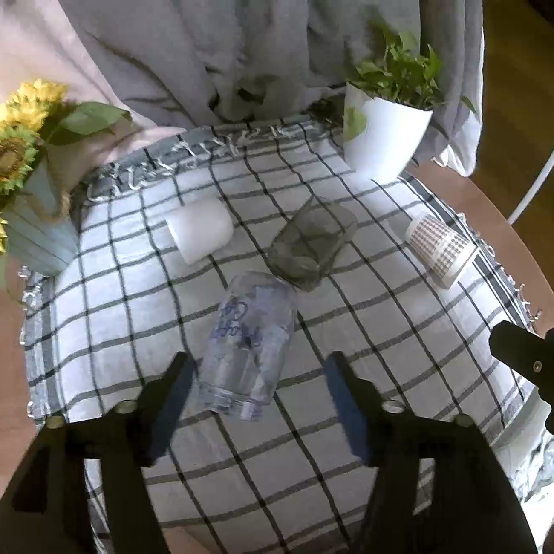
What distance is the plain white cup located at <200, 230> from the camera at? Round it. 11 in
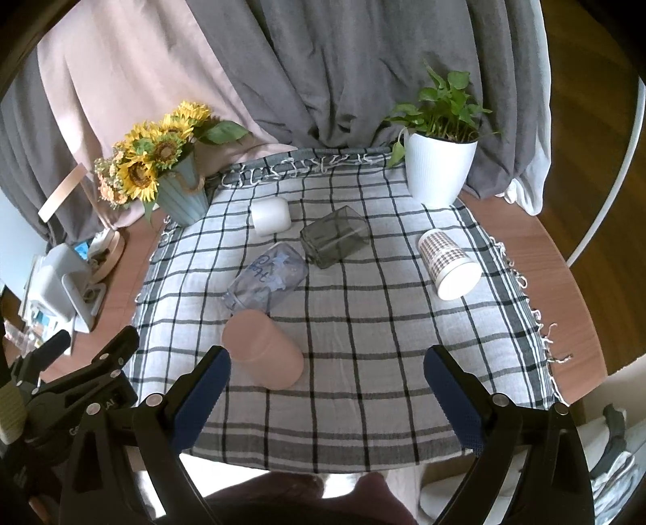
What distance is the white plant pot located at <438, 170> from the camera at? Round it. 15 in
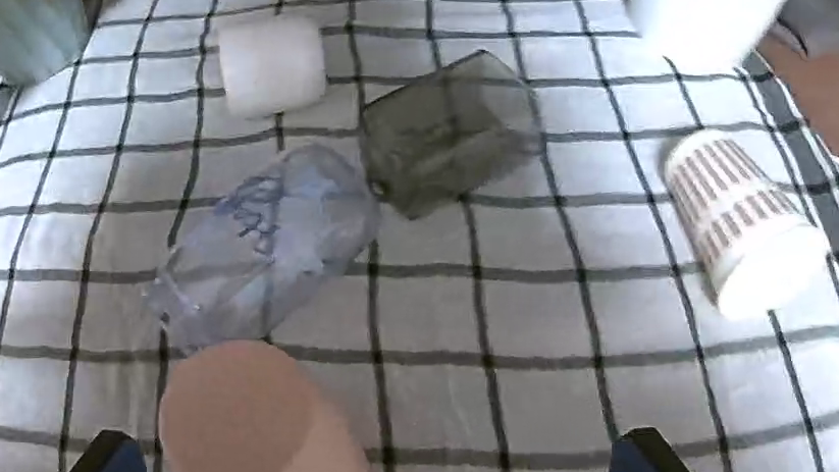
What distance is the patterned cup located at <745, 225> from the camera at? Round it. 11 in
